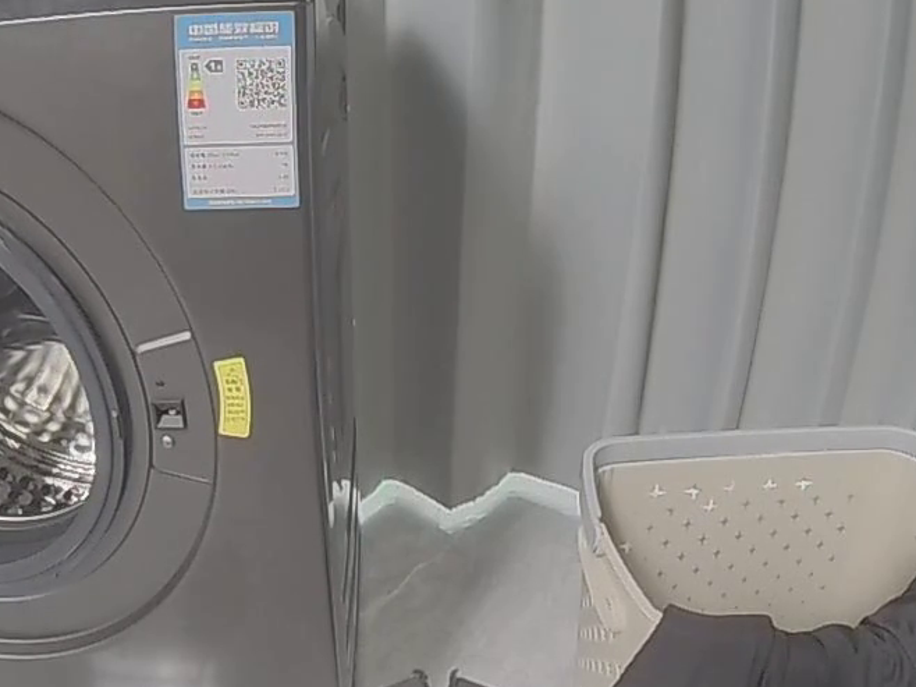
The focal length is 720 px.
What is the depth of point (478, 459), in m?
1.116
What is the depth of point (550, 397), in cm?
113.6
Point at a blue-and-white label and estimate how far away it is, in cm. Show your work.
Position in the image: (233, 63)
Endpoints: (233, 13), (239, 208)
Apparent size = sqrt((239 - 233)**2 + (208 - 13)**2) = 195 px
Actual size ~ 11.0 cm
Depth = focal length * actual size / apparent size = 720 * 11.0 / 195 = 40.6 cm
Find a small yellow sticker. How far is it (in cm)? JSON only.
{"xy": [233, 368], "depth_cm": 44.5}
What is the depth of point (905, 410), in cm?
113.5
